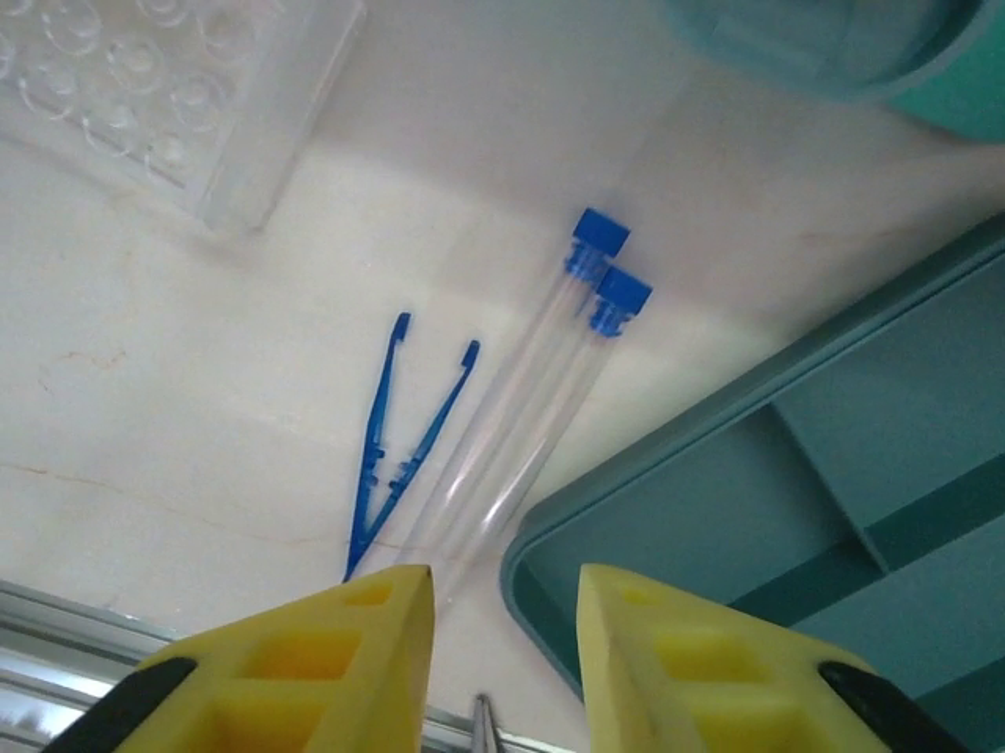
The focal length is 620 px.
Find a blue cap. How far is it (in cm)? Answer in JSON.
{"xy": [599, 231], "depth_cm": 18.8}
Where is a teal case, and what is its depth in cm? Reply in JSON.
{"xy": [825, 498], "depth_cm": 21.2}
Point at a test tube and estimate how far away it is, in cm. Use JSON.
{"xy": [451, 542], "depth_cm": 22.8}
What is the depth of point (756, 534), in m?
0.22
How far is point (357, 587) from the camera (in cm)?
8.2
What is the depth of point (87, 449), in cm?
22.9
